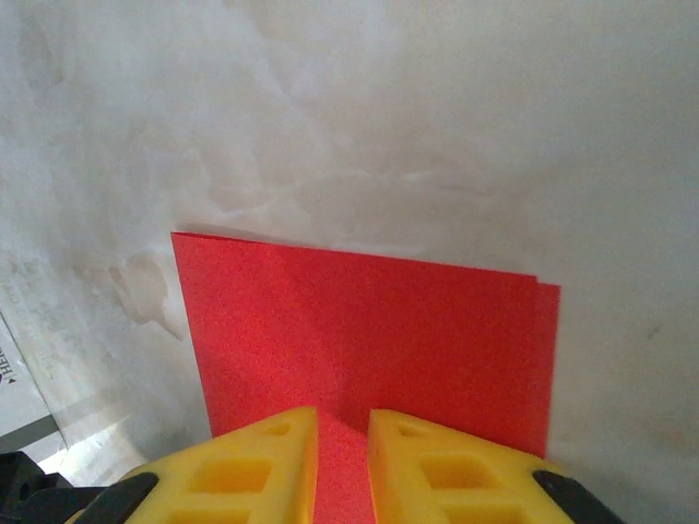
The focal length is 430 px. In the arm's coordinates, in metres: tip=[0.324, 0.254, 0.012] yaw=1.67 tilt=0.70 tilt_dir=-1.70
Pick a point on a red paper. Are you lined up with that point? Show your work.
Red paper: at (345, 333)
Spot straight below the gripper: (357, 424)
Offset right in the image ≈ -0.003 m
Offset up in the image ≈ 0.021 m
Image right, in the arm's axes = (cos(yaw), sin(yaw)) = (cos(1.67), sin(1.67)) = (-0.099, 0.995)
Image up, in the arm's axes = (-sin(yaw), cos(yaw)) = (-0.995, -0.099)
Move = offset right · image right + offset up · image up = -0.003 · (-0.099, 0.995) + 0.021 · (-0.995, -0.099) = (-0.021, -0.005) m
Goal = tip + move = (0.324, 0.254) + (-0.021, -0.005) = (0.303, 0.249) m
Distance to move = √((-0.021)² + (-0.005)²) = 0.022 m
Lined up (within 0.02 m)? 0.022 ≥ 0.02, so no
